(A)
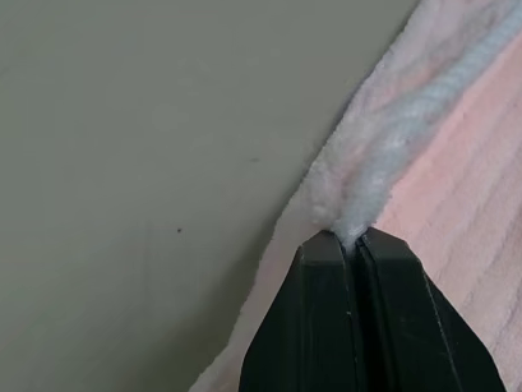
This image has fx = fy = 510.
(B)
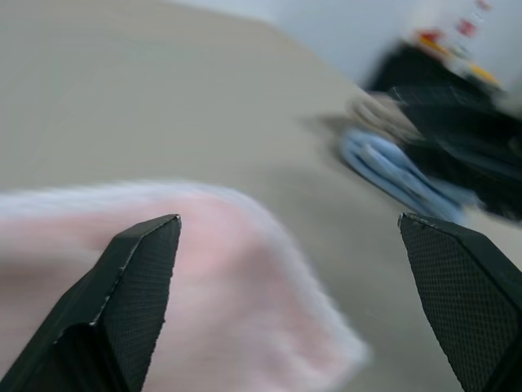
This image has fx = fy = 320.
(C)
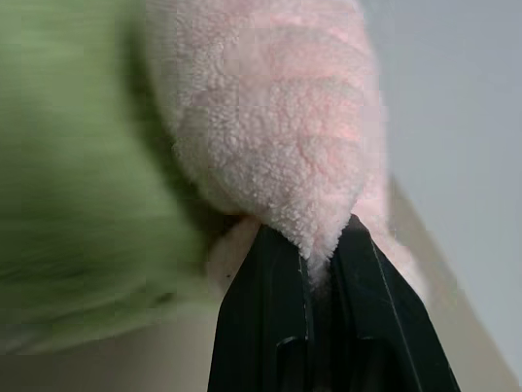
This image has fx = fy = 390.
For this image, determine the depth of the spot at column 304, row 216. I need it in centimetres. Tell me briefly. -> 7.0 cm.
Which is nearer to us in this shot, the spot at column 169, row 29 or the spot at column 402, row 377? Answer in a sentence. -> The spot at column 402, row 377 is closer.
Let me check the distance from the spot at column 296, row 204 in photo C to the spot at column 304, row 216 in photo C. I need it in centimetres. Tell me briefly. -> ~0.3 cm
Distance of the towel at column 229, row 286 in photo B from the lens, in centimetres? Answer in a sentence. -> The towel at column 229, row 286 in photo B sits about 19.0 cm away.
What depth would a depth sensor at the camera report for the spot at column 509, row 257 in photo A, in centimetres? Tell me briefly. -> 13.1 cm or so.
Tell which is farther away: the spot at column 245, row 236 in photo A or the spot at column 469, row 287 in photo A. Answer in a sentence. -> The spot at column 245, row 236 in photo A is deeper.
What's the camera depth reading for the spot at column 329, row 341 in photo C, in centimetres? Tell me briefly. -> Close to 7.2 cm.
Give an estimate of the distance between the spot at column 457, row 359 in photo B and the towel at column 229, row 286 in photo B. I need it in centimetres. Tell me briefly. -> Approximately 13.5 cm.
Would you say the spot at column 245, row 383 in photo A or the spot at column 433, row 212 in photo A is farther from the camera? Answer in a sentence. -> That's the spot at column 433, row 212 in photo A.
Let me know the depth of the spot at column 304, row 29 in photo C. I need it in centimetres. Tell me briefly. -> 8.5 cm or so.
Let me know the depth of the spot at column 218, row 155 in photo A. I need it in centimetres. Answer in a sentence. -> The spot at column 218, row 155 in photo A sits about 20.5 cm away.
